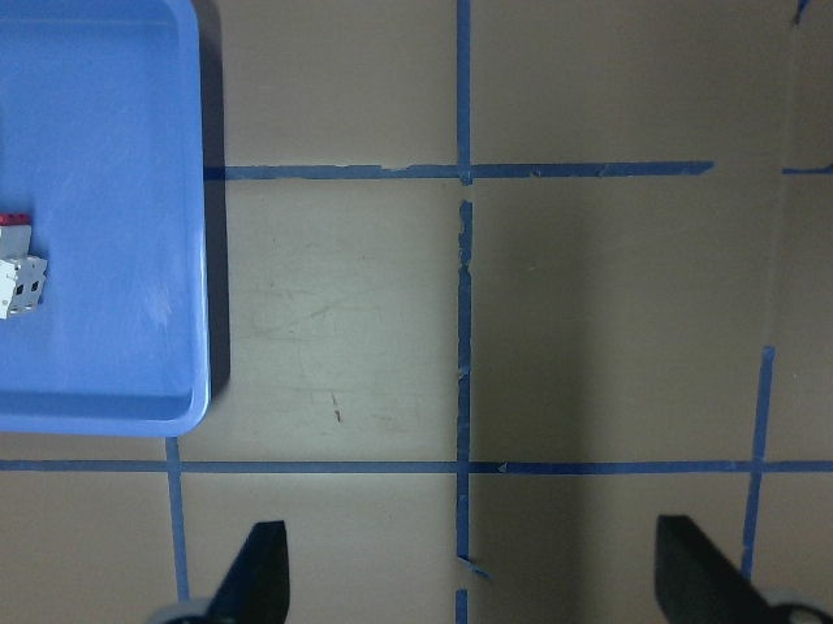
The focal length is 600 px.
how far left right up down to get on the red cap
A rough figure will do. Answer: left: 0.32 metres, then up: 0.09 metres
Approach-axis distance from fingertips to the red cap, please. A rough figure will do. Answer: 0.29 metres
